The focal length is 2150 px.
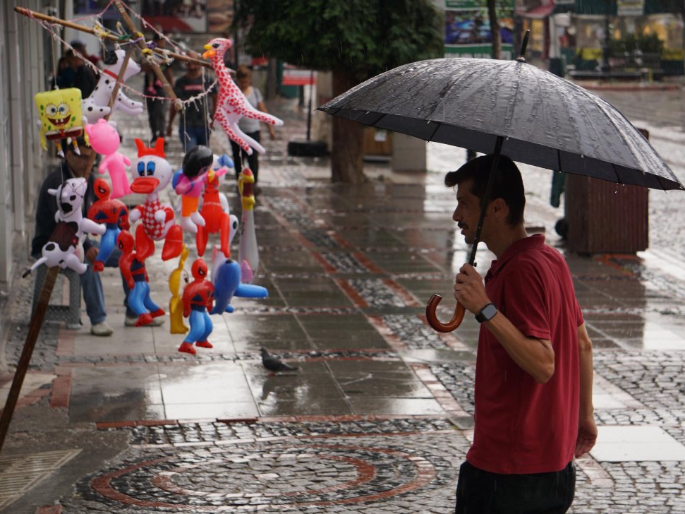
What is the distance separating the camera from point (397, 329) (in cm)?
1870

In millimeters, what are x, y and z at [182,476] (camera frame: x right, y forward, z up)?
(-895, 11999, -1228)

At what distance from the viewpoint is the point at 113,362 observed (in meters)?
16.4

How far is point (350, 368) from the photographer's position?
16323 mm

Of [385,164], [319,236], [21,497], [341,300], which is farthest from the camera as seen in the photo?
[385,164]

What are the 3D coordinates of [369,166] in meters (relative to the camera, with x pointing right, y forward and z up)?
(0.52, 41.69, 1.76)

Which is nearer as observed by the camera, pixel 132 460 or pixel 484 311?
pixel 484 311

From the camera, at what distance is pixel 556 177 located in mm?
26313

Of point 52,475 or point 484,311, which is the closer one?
point 484,311

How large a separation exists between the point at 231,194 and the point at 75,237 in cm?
1887

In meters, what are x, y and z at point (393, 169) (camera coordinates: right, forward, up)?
(0.98, 40.73, 1.67)

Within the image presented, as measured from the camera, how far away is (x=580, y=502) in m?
11.6

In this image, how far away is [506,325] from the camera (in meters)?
6.84

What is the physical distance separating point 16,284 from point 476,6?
1113cm

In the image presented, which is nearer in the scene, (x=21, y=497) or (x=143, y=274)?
(x=21, y=497)

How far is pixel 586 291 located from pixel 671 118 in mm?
40940

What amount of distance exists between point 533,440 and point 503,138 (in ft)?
3.83

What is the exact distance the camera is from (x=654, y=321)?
19585 mm

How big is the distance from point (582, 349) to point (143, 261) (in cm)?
753

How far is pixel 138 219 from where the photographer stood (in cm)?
1431

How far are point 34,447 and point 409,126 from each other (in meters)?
4.96

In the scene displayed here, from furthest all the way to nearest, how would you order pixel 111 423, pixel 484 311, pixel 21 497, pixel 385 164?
pixel 385 164
pixel 111 423
pixel 21 497
pixel 484 311

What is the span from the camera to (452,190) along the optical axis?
35.7 m
